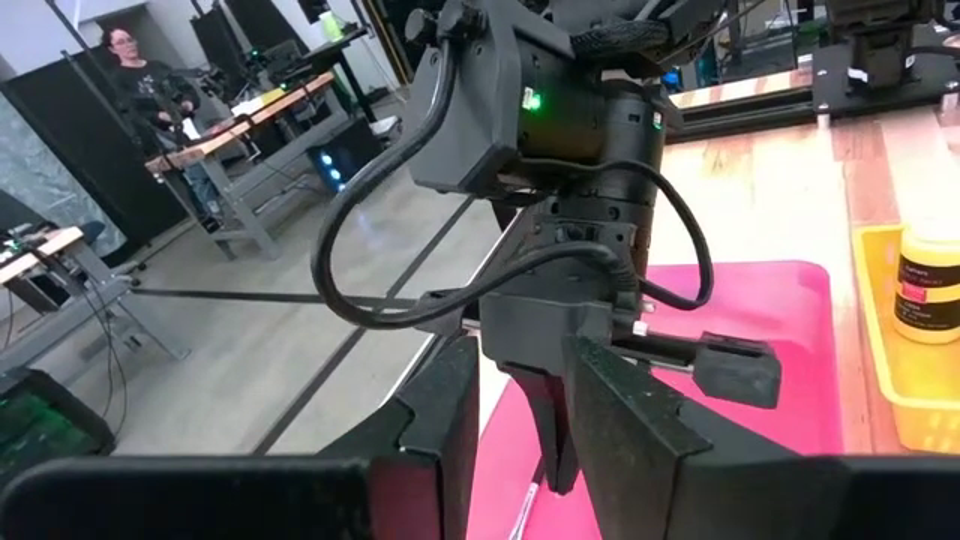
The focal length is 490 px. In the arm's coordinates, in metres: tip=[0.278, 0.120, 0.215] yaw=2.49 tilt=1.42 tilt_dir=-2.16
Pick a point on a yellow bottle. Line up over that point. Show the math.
Yellow bottle: pixel (927, 276)
Where the gripper would land: below the picture
Offset right in the picture ≈ 0.208 m
Offset up in the picture ≈ 0.160 m
Picture right, in the arm's axes = (cos(yaw), sin(yaw)) = (cos(2.49), sin(2.49)) = (-0.795, 0.606)
Picture up, in the arm's axes = (-sin(yaw), cos(yaw)) = (-0.606, -0.795)
Move = offset right × picture right + offset up × picture up = 0.208 × (-0.795, 0.606) + 0.160 × (-0.606, -0.795) = (-0.262, -0.001) m
Target = tip + move = (0.278, 0.120) + (-0.262, -0.001) = (0.016, 0.119) m
Distance to move = √((-0.262)² + (-0.001)²) = 0.262 m
Already lined up (within 0.02 m)? 0.262 ≥ 0.02, so no
